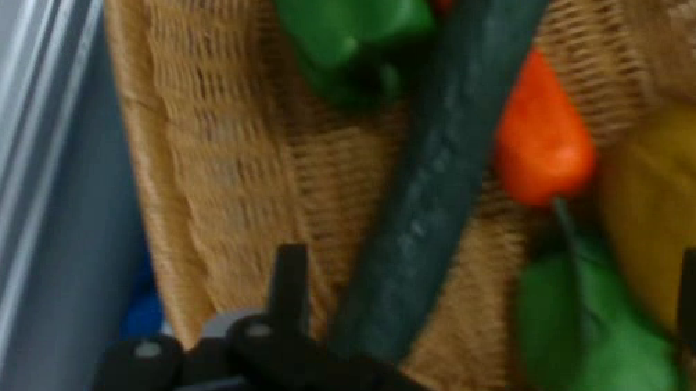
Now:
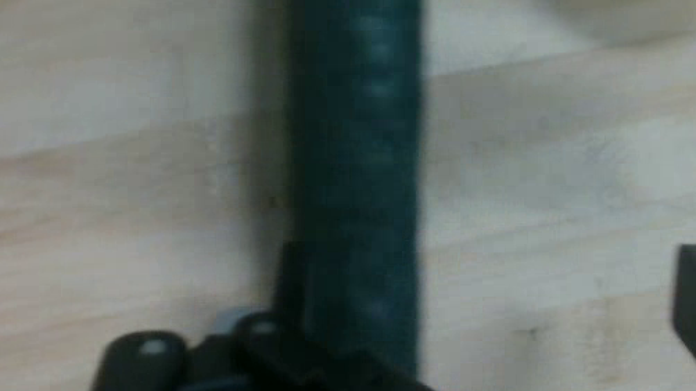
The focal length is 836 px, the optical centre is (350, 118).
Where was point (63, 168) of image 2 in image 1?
out of view
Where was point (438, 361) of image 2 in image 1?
out of view
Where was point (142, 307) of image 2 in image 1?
out of view
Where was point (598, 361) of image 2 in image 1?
out of view
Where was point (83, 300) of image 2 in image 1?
out of view
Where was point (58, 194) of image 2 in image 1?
out of view
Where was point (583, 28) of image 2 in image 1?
out of view
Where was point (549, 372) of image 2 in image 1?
out of view
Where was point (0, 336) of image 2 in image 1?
out of view
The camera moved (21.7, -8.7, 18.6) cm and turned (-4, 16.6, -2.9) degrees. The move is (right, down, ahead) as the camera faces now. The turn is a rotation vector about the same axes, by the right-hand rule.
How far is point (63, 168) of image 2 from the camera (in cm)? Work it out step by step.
Same point in image 1: out of view, so can't triangulate
Estimated depth: about 23.1 cm
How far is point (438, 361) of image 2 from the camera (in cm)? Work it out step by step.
Same point in image 1: out of view, so can't triangulate
Estimated depth: about 23.3 cm
